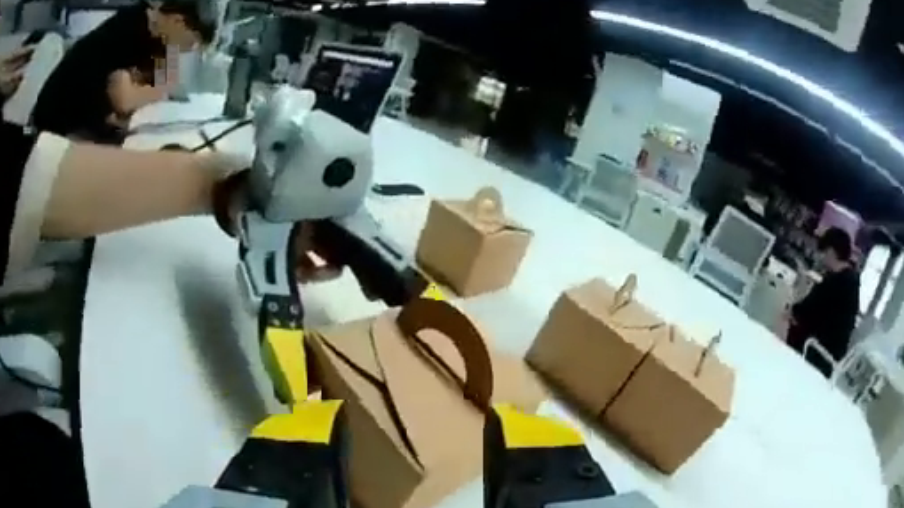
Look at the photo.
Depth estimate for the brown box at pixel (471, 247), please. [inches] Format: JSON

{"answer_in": 16.0}

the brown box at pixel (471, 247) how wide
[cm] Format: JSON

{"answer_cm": 12.7}

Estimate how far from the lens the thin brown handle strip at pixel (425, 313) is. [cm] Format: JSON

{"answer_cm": 18.8}

